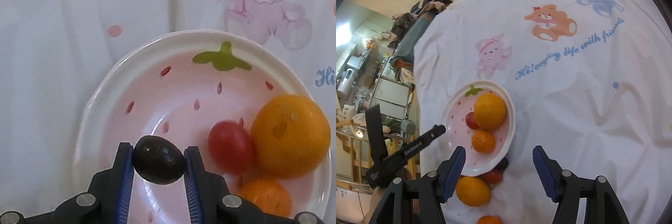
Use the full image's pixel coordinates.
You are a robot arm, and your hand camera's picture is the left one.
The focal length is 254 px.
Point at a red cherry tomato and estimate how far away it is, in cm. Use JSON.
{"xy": [231, 148], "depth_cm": 16.1}
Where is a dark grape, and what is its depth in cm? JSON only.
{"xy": [159, 160], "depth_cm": 10.7}
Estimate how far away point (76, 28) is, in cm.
18.2
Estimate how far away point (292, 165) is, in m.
0.15
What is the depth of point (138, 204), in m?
0.16
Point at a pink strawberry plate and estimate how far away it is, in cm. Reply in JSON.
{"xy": [115, 88], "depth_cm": 16.3}
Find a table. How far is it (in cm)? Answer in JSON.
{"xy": [33, 10], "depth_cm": 17.7}
